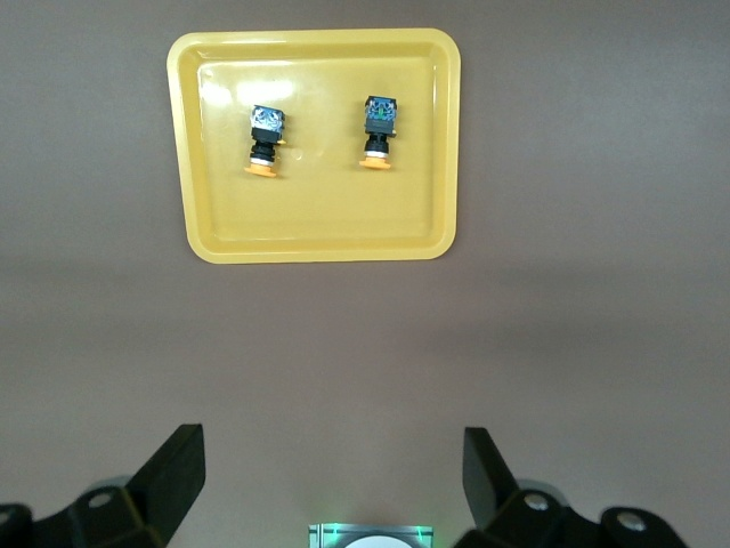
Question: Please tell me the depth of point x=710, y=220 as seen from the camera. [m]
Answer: Approximately 0.572 m

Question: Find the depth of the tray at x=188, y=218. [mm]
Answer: Approximately 542 mm

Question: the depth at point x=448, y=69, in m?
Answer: Approximately 0.505 m

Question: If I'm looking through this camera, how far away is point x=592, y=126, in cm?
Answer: Approximately 54.3 cm

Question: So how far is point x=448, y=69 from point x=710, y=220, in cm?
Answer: Approximately 39.8 cm

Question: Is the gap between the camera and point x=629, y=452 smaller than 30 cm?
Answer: No

